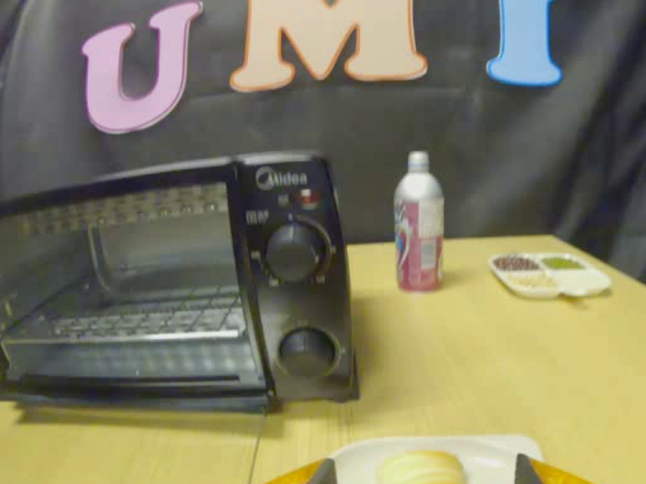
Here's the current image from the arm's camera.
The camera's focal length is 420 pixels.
* **the spot at pixel <254, 421> observed depth:** 0.294 metres
* **the spot at pixel <281, 62> distance to camera:** 0.715 metres
* **the spot at pixel <477, 262> distance to camera:** 0.640 metres
* **the spot at pixel <165, 266> camera depth:** 0.477 metres
* **the spot at pixel <431, 375> distance to camera:** 0.335 metres
